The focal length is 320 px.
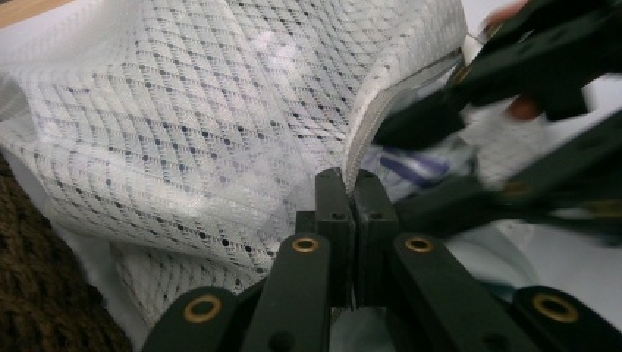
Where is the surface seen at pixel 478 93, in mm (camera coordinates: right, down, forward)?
(70, -35, 131)

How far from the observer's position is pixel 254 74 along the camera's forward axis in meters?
0.163

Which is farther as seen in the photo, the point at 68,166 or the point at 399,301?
the point at 68,166

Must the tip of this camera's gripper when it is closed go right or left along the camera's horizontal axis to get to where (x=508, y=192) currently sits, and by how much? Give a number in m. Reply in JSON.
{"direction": "right", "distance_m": 0.052}

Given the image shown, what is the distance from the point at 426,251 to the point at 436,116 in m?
0.085

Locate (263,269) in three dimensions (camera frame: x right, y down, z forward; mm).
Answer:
(-18, 35, 120)

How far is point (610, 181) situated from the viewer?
8.8 centimetres

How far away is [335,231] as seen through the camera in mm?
76

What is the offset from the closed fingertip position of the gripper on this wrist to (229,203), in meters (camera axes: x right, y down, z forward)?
(-0.041, 0.003, 0.009)

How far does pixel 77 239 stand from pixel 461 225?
7.09 inches

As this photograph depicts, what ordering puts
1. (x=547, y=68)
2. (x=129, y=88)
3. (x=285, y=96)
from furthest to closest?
(x=285, y=96)
(x=129, y=88)
(x=547, y=68)

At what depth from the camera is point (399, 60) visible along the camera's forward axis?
11.0cm

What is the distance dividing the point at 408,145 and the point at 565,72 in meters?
0.063

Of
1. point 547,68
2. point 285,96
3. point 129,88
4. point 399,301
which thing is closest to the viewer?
point 399,301

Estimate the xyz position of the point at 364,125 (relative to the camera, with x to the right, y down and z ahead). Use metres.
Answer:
(0.017, -0.016, 0.100)

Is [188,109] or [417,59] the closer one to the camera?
[417,59]

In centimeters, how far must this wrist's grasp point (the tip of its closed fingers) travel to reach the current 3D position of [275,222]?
2.8

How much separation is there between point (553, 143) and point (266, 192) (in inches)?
6.93

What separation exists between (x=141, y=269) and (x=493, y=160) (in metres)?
0.193

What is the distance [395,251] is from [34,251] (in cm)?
15.2

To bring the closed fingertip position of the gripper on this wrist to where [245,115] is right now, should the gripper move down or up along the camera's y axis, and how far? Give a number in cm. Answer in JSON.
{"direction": "up", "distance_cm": 3.7}

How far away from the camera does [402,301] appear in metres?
0.065

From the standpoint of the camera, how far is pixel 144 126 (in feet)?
0.434

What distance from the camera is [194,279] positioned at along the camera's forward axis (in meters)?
0.130

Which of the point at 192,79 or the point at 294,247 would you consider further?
the point at 192,79

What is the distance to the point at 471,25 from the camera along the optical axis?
0.275 m

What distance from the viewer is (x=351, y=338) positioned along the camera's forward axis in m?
0.125
